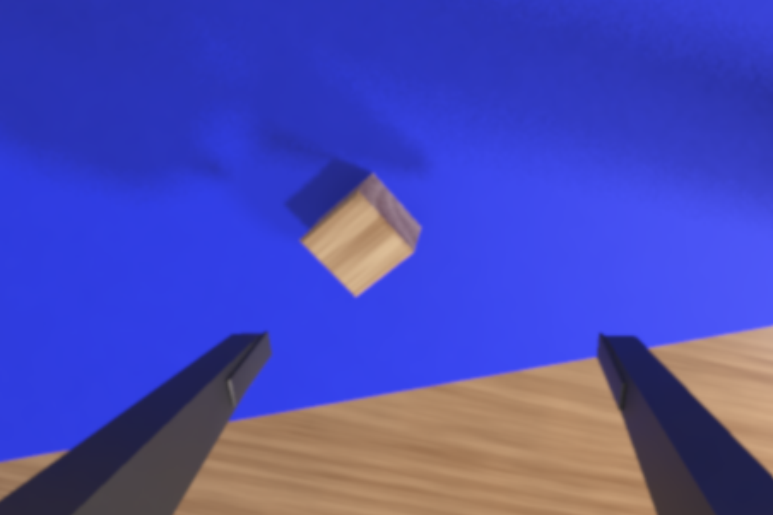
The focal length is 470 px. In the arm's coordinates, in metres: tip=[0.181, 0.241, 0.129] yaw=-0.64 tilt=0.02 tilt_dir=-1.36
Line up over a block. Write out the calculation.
Block: at (363, 235)
Where the gripper would land: (449, 213)
Gap right in the picture ~ -0.029 m
Gap up in the picture ~ 0.001 m
Picture right, in the arm's axes = (cos(yaw), sin(yaw)) = (cos(-0.64), sin(-0.64)) = (0.802, -0.597)
Picture up, in the arm's axes = (-sin(yaw), cos(yaw)) = (0.597, 0.802)
Move = gap right * picture right + gap up * picture up = -0.029 * (0.802, -0.597) + 0.001 * (0.597, 0.802) = (-0.023, 0.018) m
Target = tip + move = (0.181, 0.241) + (-0.023, 0.018) = (0.158, 0.259) m
Length of the move = sqrt((-0.023)**2 + 0.018**2) = 0.029 m
Already lined up (within 0.02 m)? 0.029 >= 0.02, so no
